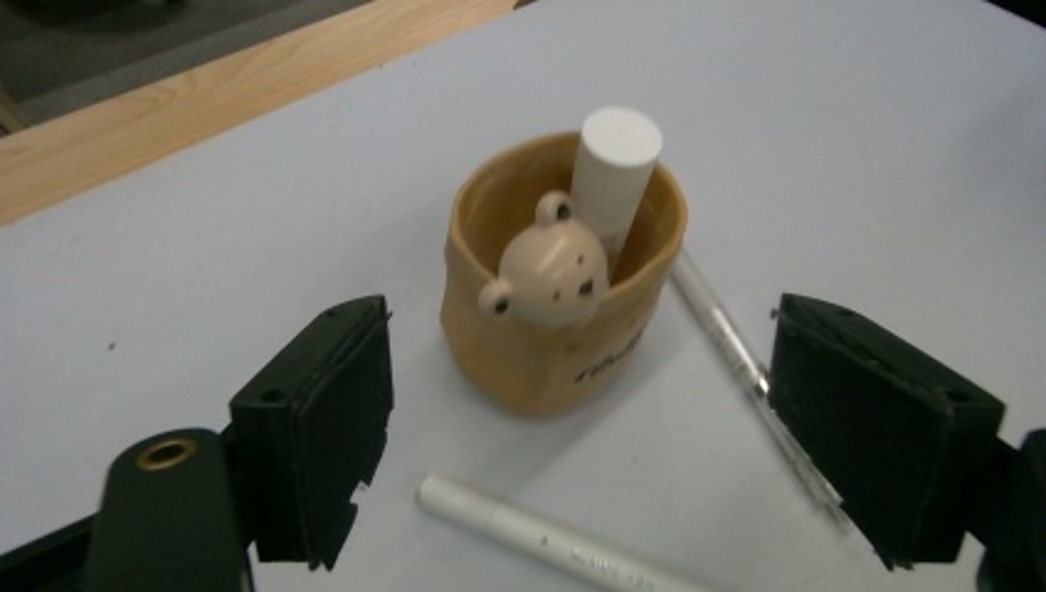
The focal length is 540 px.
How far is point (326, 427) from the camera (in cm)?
7.1
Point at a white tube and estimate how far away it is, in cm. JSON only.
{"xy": [620, 151], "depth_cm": 15.6}
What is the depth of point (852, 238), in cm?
27.1
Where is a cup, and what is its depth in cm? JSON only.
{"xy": [539, 366], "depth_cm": 17.4}
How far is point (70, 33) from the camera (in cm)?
132.1
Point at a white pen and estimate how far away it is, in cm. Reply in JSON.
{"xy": [529, 534], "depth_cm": 18.1}
